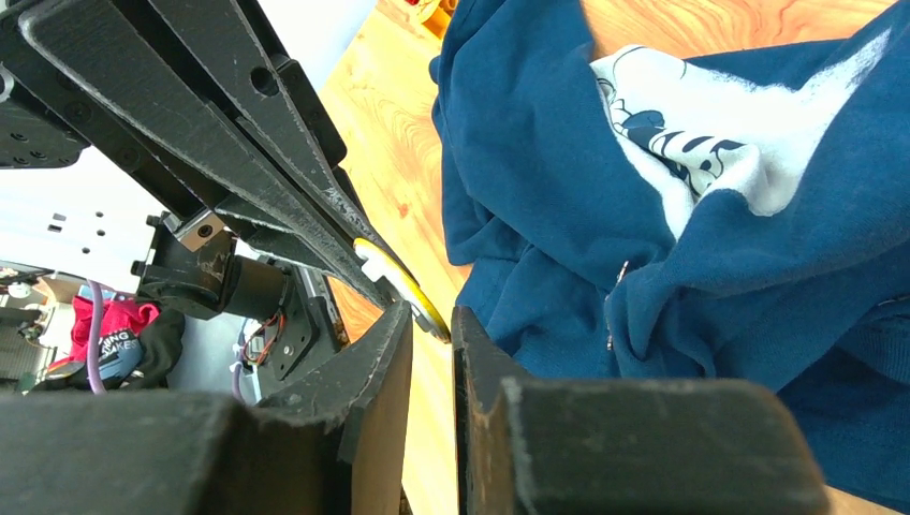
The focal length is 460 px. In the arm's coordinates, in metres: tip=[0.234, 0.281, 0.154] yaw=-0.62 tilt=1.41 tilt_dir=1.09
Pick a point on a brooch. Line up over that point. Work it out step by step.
Brooch: pixel (397, 281)
Spot straight below the gripper: (597, 374)
Offset right in the image ~ -0.006 m
Offset up in the image ~ 0.008 m
Image right, in the arm's axes = (cos(yaw), sin(yaw)) = (cos(-0.62), sin(-0.62)) = (0.814, -0.581)
Image up, in the arm's axes = (-sin(yaw), cos(yaw)) = (0.581, 0.814)
Move = offset right * image right + offset up * image up = -0.006 * (0.814, -0.581) + 0.008 * (0.581, 0.814) = (0.000, 0.010) m
New position = tip + move = (0.234, 0.281) + (0.000, 0.010) = (0.234, 0.291) m
Length of the move = sqrt(0.000**2 + 0.010**2) = 0.010 m
Lined up before moving (within 0.02 m)? 0.010 < 0.02, so yes
